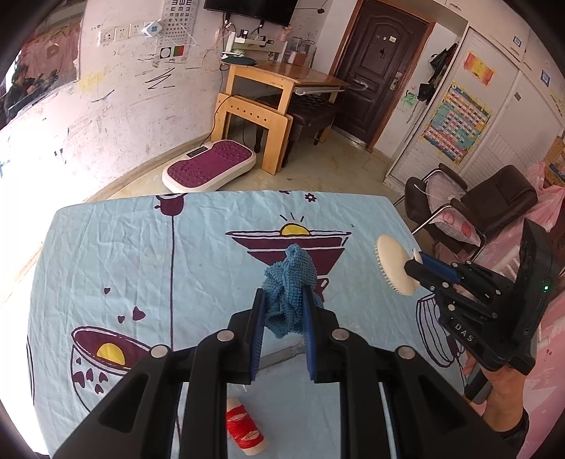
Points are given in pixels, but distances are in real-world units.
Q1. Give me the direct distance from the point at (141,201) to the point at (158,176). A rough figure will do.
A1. Straight line: 131 cm.

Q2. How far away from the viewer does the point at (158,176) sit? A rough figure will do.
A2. Depth: 128 cm.

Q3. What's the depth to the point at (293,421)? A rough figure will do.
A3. Roughly 14 cm from the viewpoint.

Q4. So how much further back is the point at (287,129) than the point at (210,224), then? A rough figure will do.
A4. 107 cm.

